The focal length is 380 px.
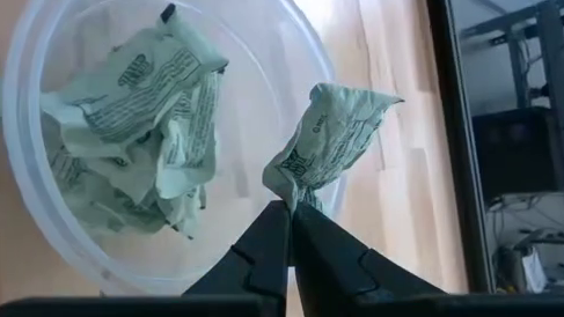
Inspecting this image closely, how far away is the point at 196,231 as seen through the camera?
18.8cm

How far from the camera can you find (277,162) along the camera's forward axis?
106 mm

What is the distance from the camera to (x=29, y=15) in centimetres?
7.4

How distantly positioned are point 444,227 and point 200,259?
274 mm

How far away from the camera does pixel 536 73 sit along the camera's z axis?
2.85 metres

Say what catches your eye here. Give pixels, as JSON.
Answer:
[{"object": "clear cup", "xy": [102, 125]}]

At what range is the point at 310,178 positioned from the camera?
104mm

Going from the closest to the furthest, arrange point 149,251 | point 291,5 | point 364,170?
point 291,5 → point 149,251 → point 364,170

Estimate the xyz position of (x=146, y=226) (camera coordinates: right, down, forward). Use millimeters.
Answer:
(-51, 25, 139)

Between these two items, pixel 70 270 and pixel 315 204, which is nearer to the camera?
pixel 315 204

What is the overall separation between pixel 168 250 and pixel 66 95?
0.303 ft

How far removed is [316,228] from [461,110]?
14.33 inches

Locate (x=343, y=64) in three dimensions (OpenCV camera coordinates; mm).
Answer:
(46, -72, 291)

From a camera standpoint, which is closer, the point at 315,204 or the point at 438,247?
the point at 315,204

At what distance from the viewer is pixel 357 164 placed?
0.29 m

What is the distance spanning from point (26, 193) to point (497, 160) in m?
2.89

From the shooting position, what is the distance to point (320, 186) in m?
0.11

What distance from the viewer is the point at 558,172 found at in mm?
2382
